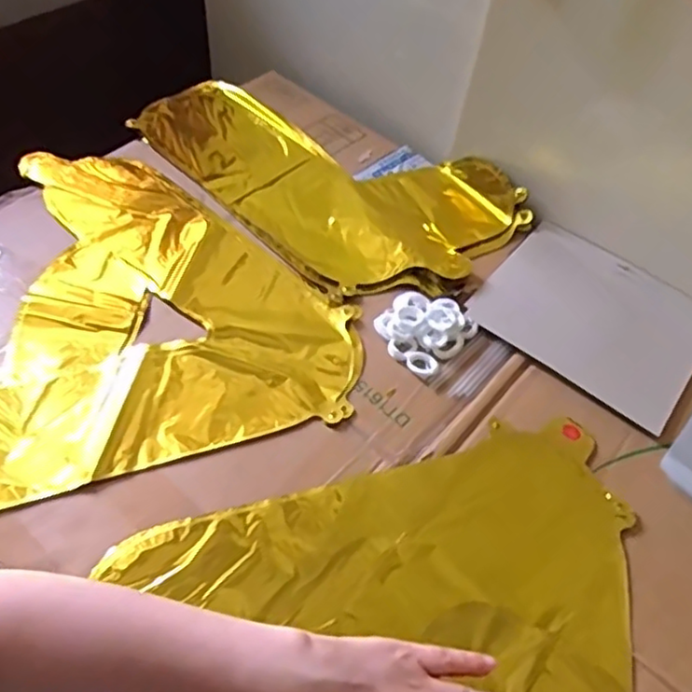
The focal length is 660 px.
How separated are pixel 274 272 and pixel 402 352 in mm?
148

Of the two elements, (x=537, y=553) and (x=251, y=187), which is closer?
(x=537, y=553)

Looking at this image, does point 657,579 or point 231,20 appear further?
point 231,20

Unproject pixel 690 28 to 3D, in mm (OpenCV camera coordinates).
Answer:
(297, -274, 567)

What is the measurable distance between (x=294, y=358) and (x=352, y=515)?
0.481 feet

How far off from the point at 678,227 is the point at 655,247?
0.03 m

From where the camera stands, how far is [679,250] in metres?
0.66

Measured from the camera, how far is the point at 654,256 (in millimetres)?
673

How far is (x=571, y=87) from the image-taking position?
623mm

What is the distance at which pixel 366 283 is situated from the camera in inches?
24.69

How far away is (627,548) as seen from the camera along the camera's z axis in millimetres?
498

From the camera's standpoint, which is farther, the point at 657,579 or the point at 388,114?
the point at 388,114

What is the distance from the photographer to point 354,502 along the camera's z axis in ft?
1.64

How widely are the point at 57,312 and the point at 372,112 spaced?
3.185ft

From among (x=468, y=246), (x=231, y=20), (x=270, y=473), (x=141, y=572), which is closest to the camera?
(x=141, y=572)

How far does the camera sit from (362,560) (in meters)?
0.47

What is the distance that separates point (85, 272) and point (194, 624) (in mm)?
353

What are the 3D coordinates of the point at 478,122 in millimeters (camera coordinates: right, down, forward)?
(142, -238, 702)

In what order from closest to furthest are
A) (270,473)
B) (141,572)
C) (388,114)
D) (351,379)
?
(141,572) < (270,473) < (351,379) < (388,114)

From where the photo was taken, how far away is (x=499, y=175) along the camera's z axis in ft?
2.32

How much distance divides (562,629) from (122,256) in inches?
19.18

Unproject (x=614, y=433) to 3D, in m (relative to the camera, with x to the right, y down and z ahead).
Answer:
(0.227, 0.074, 0.558)

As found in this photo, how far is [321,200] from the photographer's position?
2.269 feet
